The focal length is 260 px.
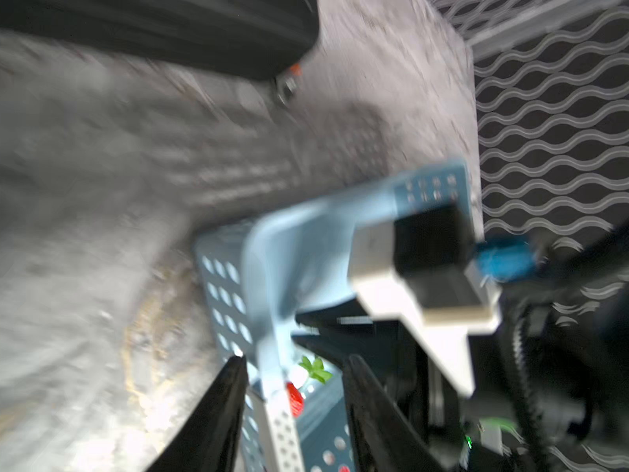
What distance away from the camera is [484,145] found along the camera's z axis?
2.346ft

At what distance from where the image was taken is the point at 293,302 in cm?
22.3

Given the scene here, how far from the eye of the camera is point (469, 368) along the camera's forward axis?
14.0cm

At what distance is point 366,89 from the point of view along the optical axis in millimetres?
314

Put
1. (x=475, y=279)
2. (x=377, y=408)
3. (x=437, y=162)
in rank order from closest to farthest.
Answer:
(x=377, y=408), (x=475, y=279), (x=437, y=162)

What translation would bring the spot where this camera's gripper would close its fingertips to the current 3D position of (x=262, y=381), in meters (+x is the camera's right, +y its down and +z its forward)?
(-0.017, 0.012, 0.019)

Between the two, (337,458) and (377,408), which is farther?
(337,458)

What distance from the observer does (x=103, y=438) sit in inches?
5.21

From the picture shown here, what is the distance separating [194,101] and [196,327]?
13.8 centimetres

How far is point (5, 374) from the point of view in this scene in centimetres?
10.7

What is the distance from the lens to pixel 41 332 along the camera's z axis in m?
0.115

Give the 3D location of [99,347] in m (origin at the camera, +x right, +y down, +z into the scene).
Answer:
(-0.111, 0.054, 0.131)

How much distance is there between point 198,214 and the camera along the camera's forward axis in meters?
0.167

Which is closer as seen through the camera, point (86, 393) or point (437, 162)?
point (86, 393)

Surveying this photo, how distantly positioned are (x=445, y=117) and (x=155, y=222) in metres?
0.534

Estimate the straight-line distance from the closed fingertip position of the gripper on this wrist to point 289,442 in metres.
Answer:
0.046

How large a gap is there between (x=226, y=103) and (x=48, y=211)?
0.391ft

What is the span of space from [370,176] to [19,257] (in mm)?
295

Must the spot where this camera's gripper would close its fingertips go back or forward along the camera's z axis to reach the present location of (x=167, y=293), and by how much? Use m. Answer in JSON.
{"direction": "forward", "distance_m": 0.057}

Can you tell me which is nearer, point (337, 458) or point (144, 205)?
point (144, 205)

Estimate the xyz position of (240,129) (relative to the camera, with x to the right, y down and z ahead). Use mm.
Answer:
(-55, -74, 190)

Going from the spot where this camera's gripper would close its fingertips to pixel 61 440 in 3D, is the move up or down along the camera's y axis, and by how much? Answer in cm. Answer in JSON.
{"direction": "down", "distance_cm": 4.4}

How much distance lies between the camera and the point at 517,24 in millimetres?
619

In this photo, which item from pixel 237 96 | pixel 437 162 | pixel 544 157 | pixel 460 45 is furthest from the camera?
pixel 544 157

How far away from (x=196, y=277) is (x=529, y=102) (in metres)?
0.818

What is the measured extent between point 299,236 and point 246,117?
98mm

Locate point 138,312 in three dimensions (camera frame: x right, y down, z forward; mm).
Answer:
(-99, 40, 143)
